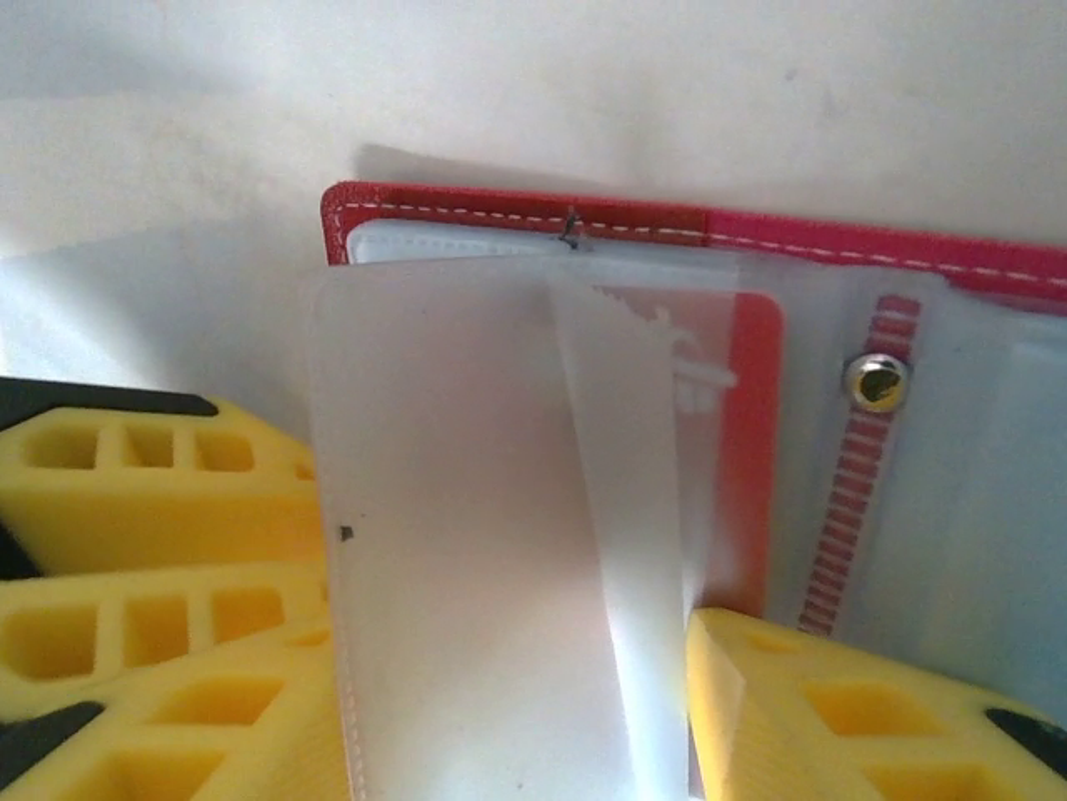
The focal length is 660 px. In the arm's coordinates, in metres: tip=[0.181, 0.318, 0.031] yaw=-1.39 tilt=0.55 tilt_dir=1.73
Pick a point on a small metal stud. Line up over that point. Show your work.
Small metal stud: at (879, 381)
Where the gripper would land: (539, 634)
Offset right in the picture ≈ 0.035 m
Offset up in the picture ≈ 0.045 m
Picture right, in the arm's axes = (cos(yaw), sin(yaw)) = (cos(-1.39), sin(-1.39)) = (0.180, -0.984)
Picture up, in the arm's axes = (-sin(yaw), cos(yaw)) = (0.984, 0.180)
Move = offset right · picture right + offset up · picture up = 0.035 · (0.180, -0.984) + 0.045 · (0.984, 0.180) = (0.051, -0.026) m
New position = tip + move = (0.181, 0.318) + (0.051, -0.026) = (0.232, 0.292) m
Length of the move = √(0.051² + (-0.026)²) = 0.057 m
Lined up already (within 0.02 m)? 0.057 ≥ 0.02, so no
